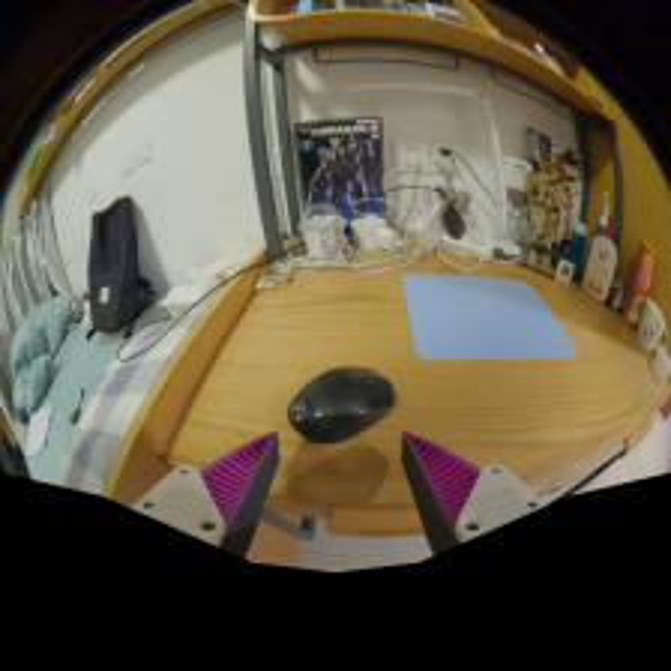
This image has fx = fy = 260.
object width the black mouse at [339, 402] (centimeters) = 6.3
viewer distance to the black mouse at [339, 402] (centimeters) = 21.7
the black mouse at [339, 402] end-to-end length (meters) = 0.092
